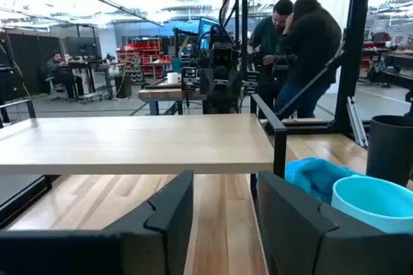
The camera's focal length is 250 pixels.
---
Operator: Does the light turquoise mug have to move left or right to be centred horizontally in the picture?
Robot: left
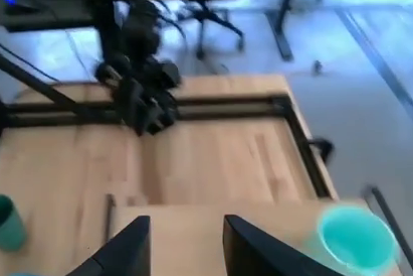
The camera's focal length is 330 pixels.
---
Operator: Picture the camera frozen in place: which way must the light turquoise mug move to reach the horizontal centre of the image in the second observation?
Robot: left
